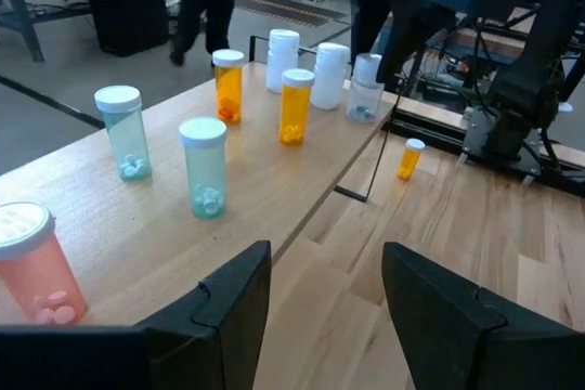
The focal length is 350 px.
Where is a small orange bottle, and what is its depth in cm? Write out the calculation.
Location: (228, 59)
Opposite edges: (228, 49), (228, 124)
Span in pixels = 124 - 49 = 75 px
Real span ~ 6.5 cm
Depth = focal length * real span / span in pixels = 350 * 6.5 / 75 = 30.3 cm
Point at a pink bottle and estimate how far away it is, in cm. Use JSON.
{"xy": [11, 233], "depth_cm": 12.6}
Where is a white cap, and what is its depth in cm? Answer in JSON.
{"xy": [117, 98], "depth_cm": 21.6}
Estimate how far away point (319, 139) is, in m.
0.326
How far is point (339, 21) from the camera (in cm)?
428.5
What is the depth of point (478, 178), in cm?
57.4
